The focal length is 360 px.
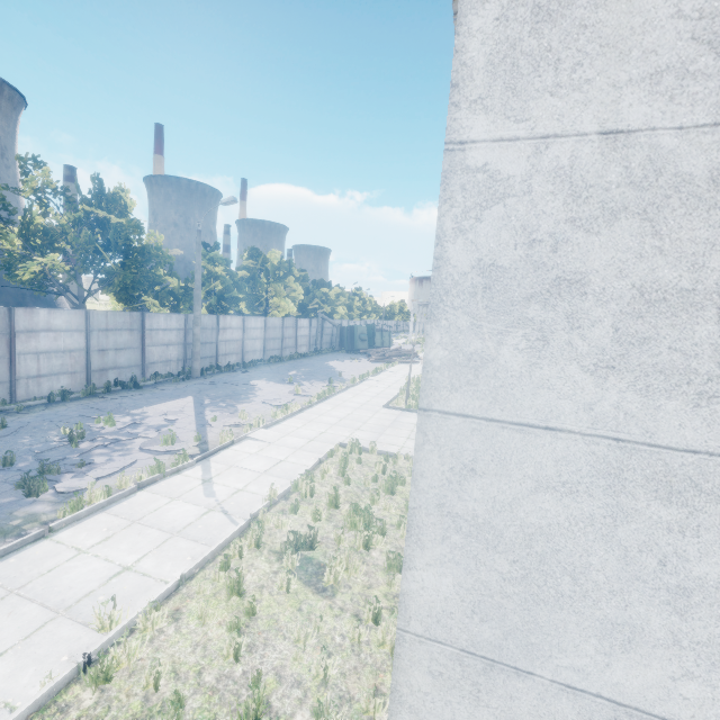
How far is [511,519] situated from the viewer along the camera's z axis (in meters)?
1.88

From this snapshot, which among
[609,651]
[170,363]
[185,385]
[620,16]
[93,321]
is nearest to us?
[620,16]

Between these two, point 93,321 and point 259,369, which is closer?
point 93,321

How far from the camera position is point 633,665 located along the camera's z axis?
176 centimetres

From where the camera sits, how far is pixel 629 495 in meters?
1.70

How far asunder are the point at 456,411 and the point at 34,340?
18646mm

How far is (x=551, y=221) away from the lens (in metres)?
1.69

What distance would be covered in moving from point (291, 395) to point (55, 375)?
1018 cm

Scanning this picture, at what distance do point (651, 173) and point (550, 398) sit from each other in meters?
1.07

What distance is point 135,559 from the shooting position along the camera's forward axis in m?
6.17

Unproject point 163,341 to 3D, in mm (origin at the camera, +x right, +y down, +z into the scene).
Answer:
(-11204, -1059, 20547)

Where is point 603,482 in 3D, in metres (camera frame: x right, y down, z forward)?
(1.17, 0.59, 1.73)

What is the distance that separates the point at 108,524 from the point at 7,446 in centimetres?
596

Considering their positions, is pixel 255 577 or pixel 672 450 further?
pixel 255 577

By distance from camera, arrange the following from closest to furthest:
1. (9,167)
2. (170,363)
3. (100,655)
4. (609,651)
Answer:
1. (609,651)
2. (100,655)
3. (170,363)
4. (9,167)

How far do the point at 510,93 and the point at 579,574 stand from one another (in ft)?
7.74

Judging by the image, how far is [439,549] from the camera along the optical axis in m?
2.01

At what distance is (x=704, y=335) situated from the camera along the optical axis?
5.10 ft

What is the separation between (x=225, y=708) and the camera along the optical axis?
13.1 ft

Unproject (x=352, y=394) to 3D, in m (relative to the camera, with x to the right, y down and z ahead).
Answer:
(-0.41, 1.94, 20.41)

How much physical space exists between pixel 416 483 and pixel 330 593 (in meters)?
4.89

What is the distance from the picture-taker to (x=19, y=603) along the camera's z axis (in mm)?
5129

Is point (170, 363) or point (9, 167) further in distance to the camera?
point (9, 167)
